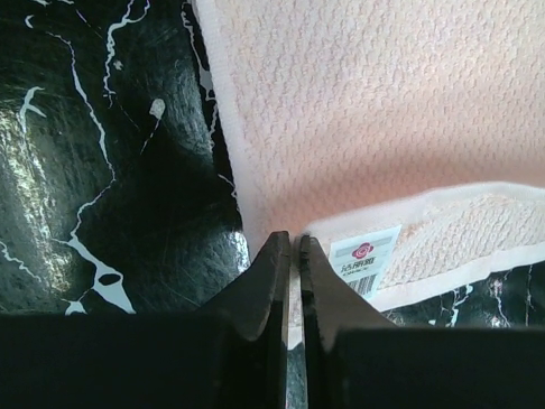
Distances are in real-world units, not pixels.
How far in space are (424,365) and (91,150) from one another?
141mm

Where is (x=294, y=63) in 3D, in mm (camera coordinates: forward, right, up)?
(156, 8, 51)

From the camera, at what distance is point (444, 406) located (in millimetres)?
32

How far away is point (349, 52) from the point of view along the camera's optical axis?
16.1 centimetres

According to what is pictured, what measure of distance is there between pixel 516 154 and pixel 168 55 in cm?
16.3

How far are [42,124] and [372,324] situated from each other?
0.123 meters

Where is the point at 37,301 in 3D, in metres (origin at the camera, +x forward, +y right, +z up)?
(0.162, -0.084, -0.035)

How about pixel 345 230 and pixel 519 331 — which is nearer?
pixel 519 331

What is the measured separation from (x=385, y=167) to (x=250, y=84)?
6.7cm

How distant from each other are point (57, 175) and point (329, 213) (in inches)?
3.95

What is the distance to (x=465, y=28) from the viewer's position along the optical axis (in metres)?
0.174

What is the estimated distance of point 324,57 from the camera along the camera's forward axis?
0.159 m

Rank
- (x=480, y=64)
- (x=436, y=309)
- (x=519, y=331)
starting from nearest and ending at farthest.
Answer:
1. (x=519, y=331)
2. (x=480, y=64)
3. (x=436, y=309)

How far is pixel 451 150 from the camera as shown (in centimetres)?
18.9

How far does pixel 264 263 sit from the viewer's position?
116 mm

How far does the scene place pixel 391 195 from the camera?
0.186 metres

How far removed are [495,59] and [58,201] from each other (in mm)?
184

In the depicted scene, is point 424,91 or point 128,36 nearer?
point 128,36

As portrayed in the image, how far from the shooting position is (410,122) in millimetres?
180

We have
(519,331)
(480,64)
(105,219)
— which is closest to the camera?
(519,331)

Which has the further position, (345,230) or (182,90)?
(345,230)

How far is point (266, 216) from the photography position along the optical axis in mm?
171

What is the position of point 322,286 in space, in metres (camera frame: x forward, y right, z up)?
(0.100, 0.011, -0.019)
